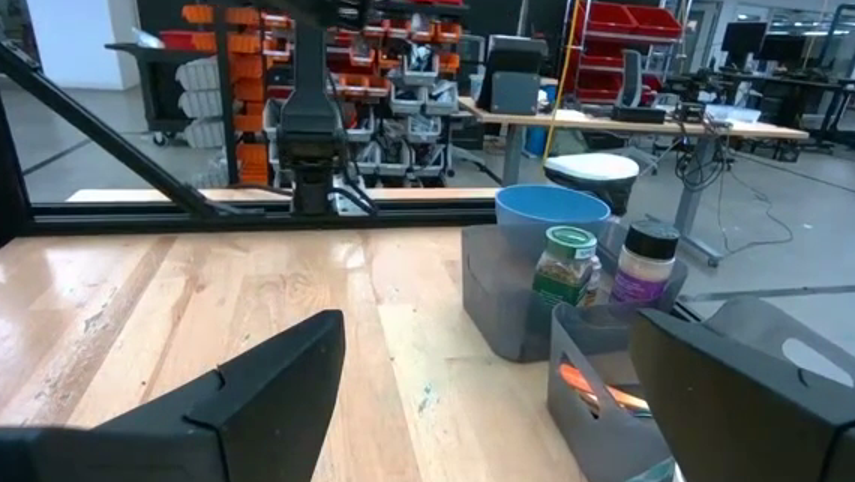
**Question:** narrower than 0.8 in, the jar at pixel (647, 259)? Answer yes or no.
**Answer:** No.

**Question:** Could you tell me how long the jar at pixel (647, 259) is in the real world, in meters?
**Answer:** I make the jar at pixel (647, 259) about 0.078 m.

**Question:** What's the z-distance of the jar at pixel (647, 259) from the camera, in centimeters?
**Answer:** I'd say 43.8 cm.

